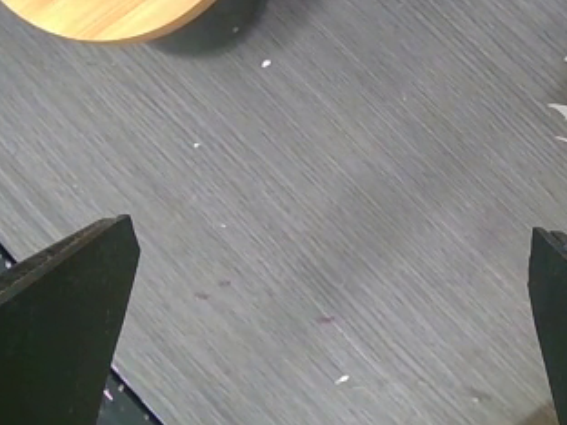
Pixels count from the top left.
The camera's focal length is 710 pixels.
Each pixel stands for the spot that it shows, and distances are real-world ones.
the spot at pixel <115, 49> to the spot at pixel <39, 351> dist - 34.1 cm
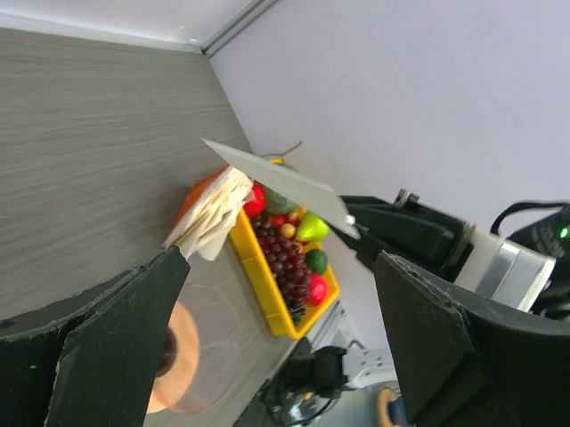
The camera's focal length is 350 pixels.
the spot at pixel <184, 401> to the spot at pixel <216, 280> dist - 30.9 cm
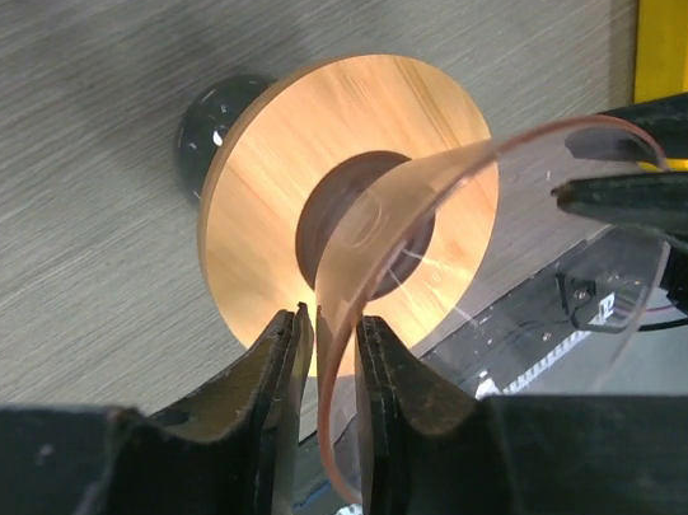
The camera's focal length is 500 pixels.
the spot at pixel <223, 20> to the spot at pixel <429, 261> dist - 17.1 cm
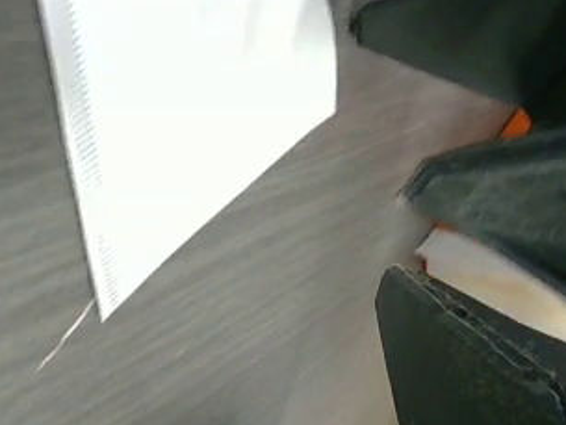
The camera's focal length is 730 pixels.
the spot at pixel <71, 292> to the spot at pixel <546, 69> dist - 18.7 cm
